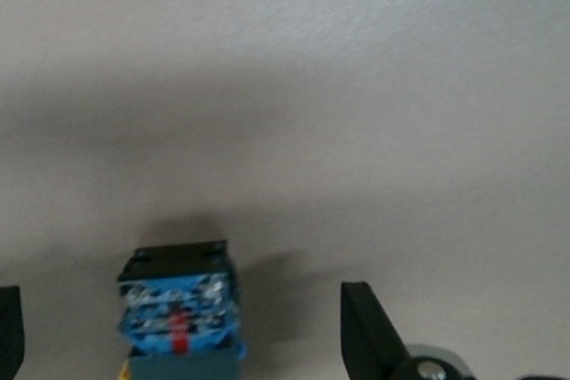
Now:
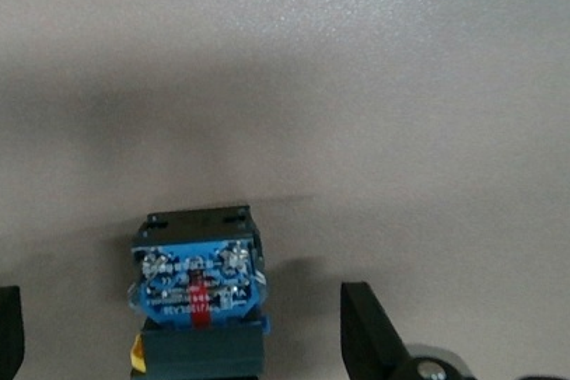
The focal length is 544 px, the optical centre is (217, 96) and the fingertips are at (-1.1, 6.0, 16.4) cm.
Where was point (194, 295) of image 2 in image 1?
[173, 325]
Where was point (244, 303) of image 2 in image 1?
[219, 331]
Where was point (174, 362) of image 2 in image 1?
out of view
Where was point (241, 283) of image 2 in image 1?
[216, 313]
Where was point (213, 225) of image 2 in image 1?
[192, 259]
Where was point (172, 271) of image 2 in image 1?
[155, 302]
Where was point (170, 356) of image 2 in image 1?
out of view
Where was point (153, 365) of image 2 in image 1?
out of view
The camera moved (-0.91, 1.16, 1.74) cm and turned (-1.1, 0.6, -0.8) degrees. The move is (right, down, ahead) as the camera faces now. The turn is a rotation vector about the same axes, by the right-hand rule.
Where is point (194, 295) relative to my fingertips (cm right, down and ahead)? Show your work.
Match in image 1: (173, 325)
Lens distortion: small
Without the rotation = (173, 325) rotated by (1.1, -0.6, 0.8) degrees = (165, 312)
Disparity in x = 165 − 194 = -29 px
Pixels from centre = 165 − 217 = -52 px
Depth = (focal length × move right − pixels from centre × move ahead) ÷ disparity = (544 × (-0.91) − (-52) × 1.74) ÷ (-29) = (-495.04 − (-90.48)) ÷ (-29) = -404.56 ÷ (-29) = 14.0 cm
Right of the camera = (x − centre x) × depth ÷ focal length = (194 − 217) × 14.0 ÷ 544 = -0.6 cm
Down from the camera = (y − centre y) × depth ÷ focal length = (295 − 96) × 14.0 ÷ 544 = 5.1 cm
From the fingertips = (right, down, depth) − fingertips = (-0.6, 5.1, 14.0) − (-1.1, 6.0, 16.4) = (0.5, -0.9, -2.4) cm
Between the fingers? maybe
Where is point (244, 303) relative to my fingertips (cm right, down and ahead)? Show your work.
Match in image 1: (219, 331)
Lens distortion: small
Without the rotation = (219, 331) rotated by (1.1, -0.6, 0.8) degrees = (210, 319)
Disparity in x = 210 − 244 = -34 px
Pixels from centre = 210 − 217 = -7 px
Depth = (focal length × move right − pixels from centre × move ahead) ÷ disparity = (544 × (-0.91) − (-7) × 1.74) ÷ (-34) = (-495.04 − (-12.18)) ÷ (-34) = -482.86 ÷ (-34) = 14.2 cm
Right of the camera = (x − centre x) × depth ÷ focal length = (244 − 217) × 14.2 ÷ 544 = 0.7 cm
Down from the camera = (y − centre y) × depth ÷ focal length = (303 − 96) × 14.2 ÷ 544 = 5.4 cm
From the fingertips = (right, down, depth) − fingertips = (0.7, 5.4, 14.2) − (-1.1, 6.0, 16.4) = (1.8, -0.6, -2.2) cm
Between the fingers? yes
